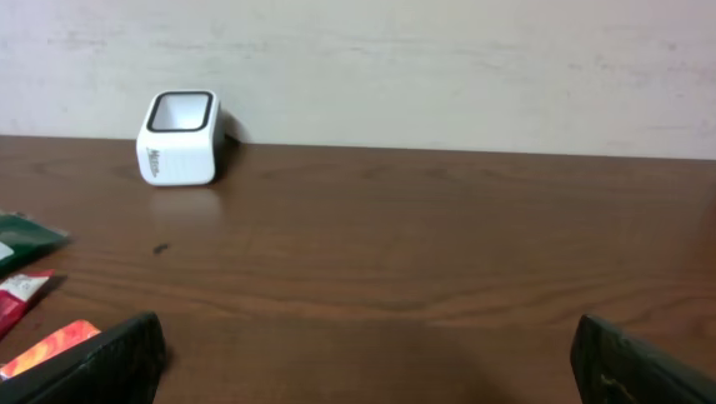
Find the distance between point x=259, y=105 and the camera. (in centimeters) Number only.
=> 59.2
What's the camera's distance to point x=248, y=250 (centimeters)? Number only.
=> 39.4
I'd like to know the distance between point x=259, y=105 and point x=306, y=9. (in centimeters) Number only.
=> 15.0
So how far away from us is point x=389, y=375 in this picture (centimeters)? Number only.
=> 27.9
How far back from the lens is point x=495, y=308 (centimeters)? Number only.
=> 33.3
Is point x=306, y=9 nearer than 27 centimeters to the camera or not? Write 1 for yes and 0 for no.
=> 0
